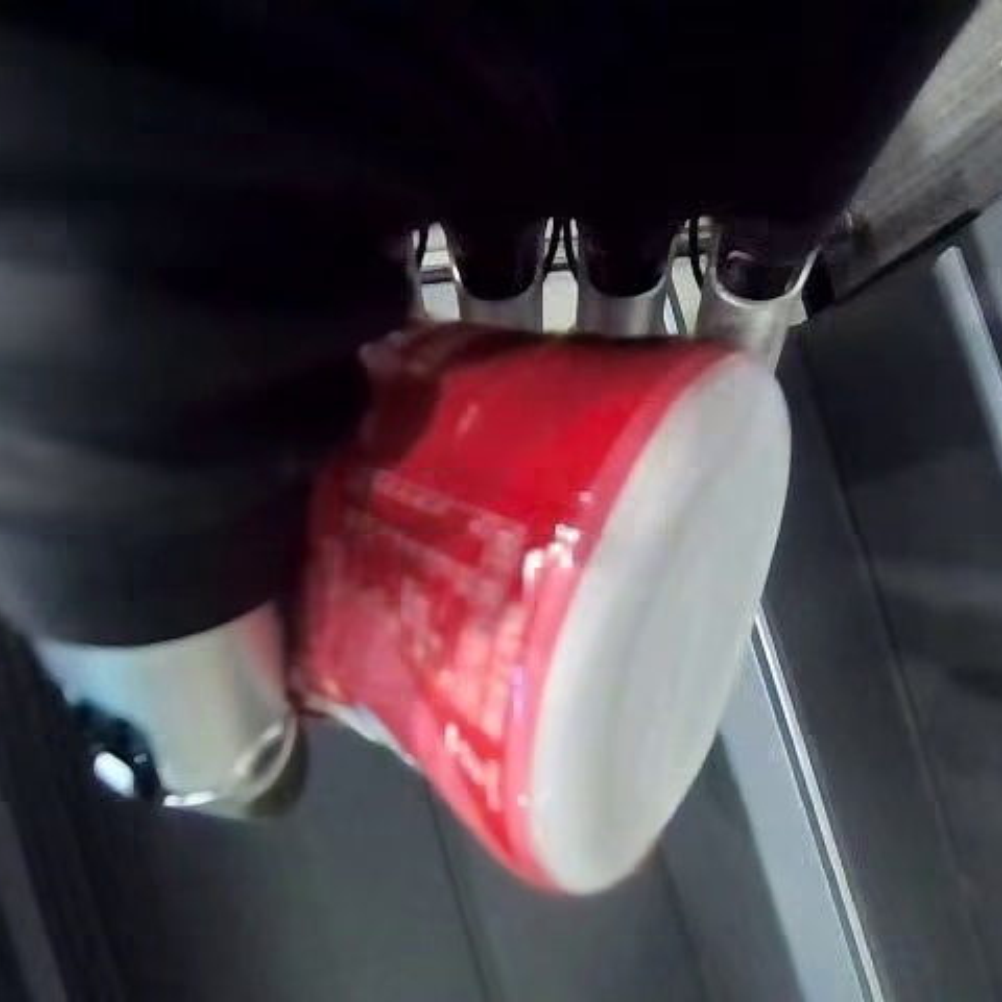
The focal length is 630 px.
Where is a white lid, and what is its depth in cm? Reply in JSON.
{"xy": [656, 625], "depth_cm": 7.1}
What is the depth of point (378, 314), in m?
0.06
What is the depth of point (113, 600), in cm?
6.1
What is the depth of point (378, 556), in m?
0.07
